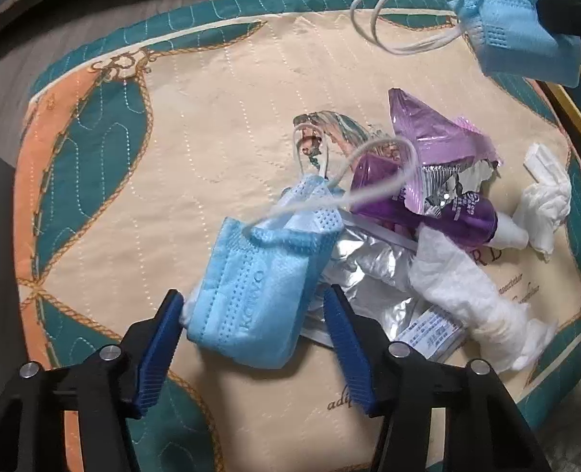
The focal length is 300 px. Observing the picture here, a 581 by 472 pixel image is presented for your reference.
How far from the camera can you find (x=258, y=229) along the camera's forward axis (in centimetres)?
11.5

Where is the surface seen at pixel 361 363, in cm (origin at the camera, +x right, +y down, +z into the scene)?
(2.1, 3.7, 7.8)

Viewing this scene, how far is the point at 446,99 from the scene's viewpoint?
0.19 m

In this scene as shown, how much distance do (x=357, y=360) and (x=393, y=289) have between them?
0.07 m

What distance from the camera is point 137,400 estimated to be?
0.192ft

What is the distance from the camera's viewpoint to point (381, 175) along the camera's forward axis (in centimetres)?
13.9

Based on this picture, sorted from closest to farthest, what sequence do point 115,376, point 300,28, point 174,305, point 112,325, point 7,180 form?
point 115,376
point 174,305
point 112,325
point 300,28
point 7,180

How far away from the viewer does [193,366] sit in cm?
13.0

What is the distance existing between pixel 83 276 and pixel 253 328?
0.10 metres

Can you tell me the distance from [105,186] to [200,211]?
0.06 meters

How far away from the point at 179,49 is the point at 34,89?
5.92 inches

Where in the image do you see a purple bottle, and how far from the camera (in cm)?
(460, 210), 13.5 cm

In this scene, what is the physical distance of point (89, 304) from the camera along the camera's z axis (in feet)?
0.42

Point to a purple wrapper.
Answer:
(432, 134)

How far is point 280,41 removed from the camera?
185mm

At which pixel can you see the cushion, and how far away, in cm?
(159,143), 15.9 cm

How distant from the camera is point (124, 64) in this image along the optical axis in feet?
0.53

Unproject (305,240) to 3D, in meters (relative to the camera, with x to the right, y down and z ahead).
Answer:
(0.006, 0.002, 0.110)

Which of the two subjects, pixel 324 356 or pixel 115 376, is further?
pixel 324 356

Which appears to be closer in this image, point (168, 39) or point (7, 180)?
point (168, 39)
